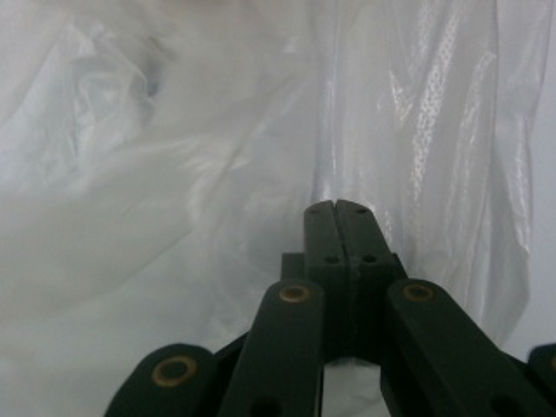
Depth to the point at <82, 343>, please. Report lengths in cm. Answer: 12.6
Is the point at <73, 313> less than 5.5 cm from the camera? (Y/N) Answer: N
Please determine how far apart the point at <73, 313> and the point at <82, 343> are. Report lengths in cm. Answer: 1.0
